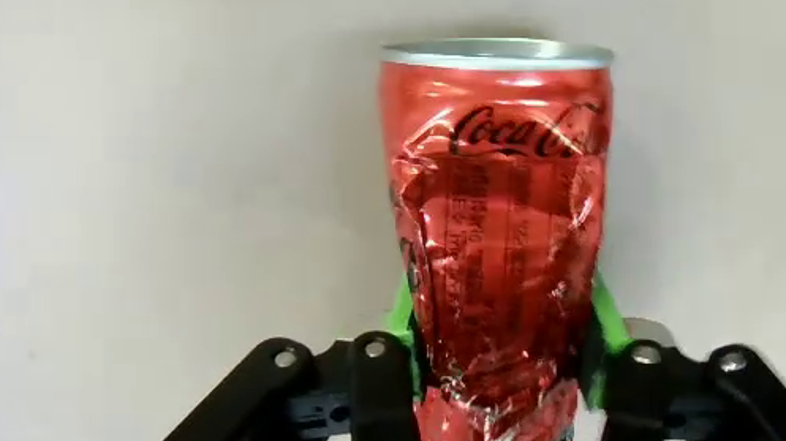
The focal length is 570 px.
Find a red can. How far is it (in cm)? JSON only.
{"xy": [495, 124], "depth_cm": 10.8}
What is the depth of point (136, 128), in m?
0.142
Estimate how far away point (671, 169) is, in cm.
15.0
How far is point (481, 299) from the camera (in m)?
0.117
